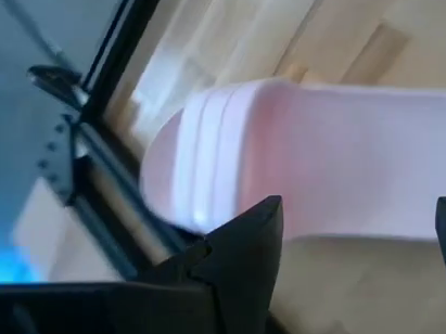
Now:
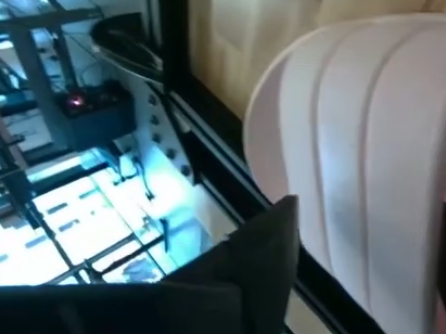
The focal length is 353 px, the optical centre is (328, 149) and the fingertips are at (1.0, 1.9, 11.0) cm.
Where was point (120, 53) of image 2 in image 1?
[52, 84]
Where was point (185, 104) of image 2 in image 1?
[92, 132]
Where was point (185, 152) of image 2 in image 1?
[72, 173]
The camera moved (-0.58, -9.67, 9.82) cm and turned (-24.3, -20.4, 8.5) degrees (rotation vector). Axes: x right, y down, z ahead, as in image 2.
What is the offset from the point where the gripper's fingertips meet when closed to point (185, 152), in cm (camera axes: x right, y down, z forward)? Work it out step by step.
Same point in image 1: (72, 173)
Lens distortion: small
With the camera's turn undone = (72, 173) rotated by (24.3, 20.4, -8.5) degrees = (219, 51)
Parallax in y = 51 - 152 = -101 px
Pixels from centre = 51 - 149 = -98 px
Depth = (focal length * move down - pixels from centre * move ahead) / parallax = (353 * (-9.67) - (-98) * 9.82) / (-101) = (-3413.51 - (-962.36)) / (-101) = -2451.15 / (-101) = 24.3 cm
Right of the camera ≈ -10.0 cm
Down from the camera ≈ 0.2 cm
Offset = (right, down, depth) - fingertips = (-10.0, 0.2, 24.3) - (1.0, 1.9, 11.0) = (-11.0, -1.7, 13.3) cm
Between the fingers? no
